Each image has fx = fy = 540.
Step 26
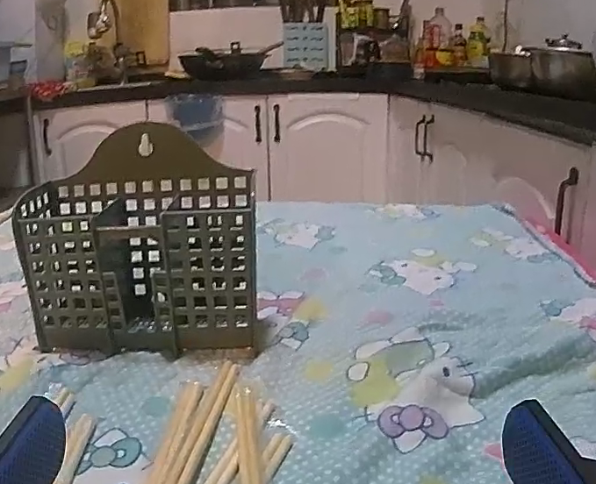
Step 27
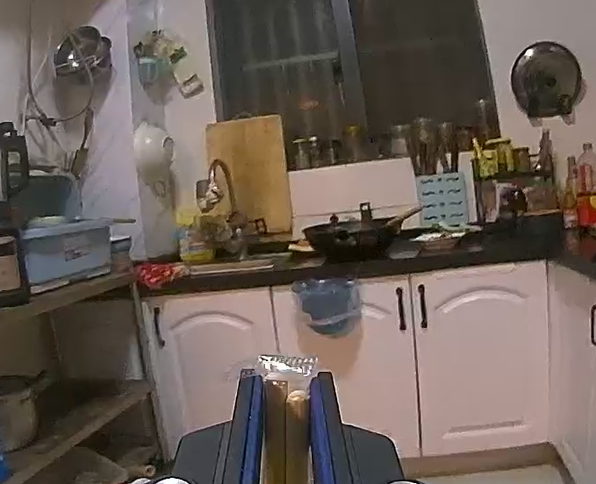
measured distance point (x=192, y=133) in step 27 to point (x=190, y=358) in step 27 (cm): 98.6
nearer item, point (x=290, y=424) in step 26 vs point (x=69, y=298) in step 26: point (x=290, y=424) in step 26
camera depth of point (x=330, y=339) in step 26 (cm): 39.5
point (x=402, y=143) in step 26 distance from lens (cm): 165.6
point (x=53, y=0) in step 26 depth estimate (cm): 191.6
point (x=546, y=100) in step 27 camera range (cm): 188.8
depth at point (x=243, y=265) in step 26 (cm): 37.3
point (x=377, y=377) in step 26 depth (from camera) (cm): 34.7
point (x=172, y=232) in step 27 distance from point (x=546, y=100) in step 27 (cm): 158.9
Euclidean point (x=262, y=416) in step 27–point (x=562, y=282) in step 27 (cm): 142.5
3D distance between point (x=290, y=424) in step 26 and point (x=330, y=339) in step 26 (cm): 10.2
